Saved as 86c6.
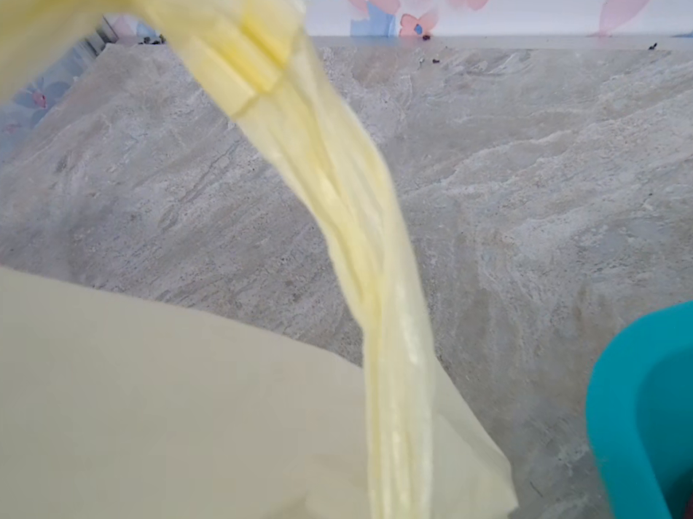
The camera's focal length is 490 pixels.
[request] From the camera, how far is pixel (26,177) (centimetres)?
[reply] 53.7 centimetres or so.
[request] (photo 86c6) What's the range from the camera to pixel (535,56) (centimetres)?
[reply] Roughly 40.4 centimetres.
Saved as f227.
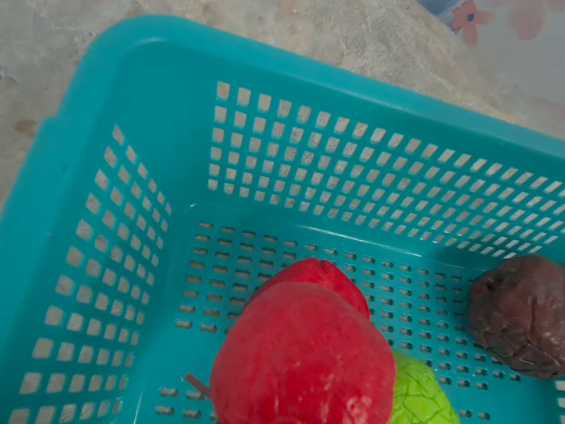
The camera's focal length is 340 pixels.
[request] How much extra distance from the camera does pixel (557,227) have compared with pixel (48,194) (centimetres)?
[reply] Close to 11.6 centimetres.
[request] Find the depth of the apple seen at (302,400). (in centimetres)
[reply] That's 7.5 centimetres.
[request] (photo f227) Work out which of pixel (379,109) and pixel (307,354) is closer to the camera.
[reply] Pixel (307,354) is closest.
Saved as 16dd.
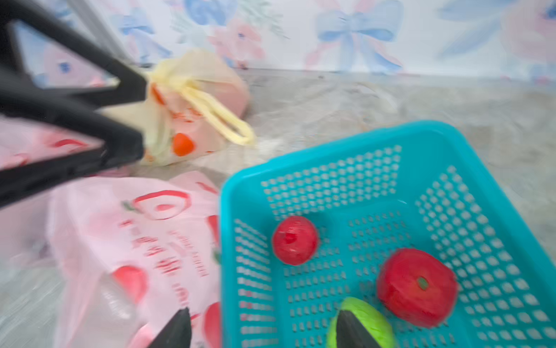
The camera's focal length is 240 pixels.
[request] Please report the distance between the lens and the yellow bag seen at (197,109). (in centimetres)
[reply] Looks like 37.8 centimetres.
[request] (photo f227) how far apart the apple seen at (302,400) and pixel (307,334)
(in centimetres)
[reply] Just about 1.4 centimetres.
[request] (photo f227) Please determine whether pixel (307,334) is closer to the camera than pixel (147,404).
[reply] Yes
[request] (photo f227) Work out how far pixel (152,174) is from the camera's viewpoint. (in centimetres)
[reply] 19.0 centimetres, roughly.
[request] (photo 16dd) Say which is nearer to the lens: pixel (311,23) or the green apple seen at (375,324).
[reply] The green apple seen at (375,324) is closer.
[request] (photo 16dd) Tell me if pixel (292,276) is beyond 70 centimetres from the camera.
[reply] No
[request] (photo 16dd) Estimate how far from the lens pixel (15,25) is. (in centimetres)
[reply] Roughly 11.8 centimetres.
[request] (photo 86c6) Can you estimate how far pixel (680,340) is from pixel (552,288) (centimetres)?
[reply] I get 13.9 centimetres.
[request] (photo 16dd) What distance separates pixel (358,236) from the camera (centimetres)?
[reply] About 32.1 centimetres from the camera.
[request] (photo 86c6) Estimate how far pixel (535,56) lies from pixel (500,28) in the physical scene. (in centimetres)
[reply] I get 4.7 centimetres.
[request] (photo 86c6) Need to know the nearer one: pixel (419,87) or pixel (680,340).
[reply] Pixel (680,340) is closer to the camera.
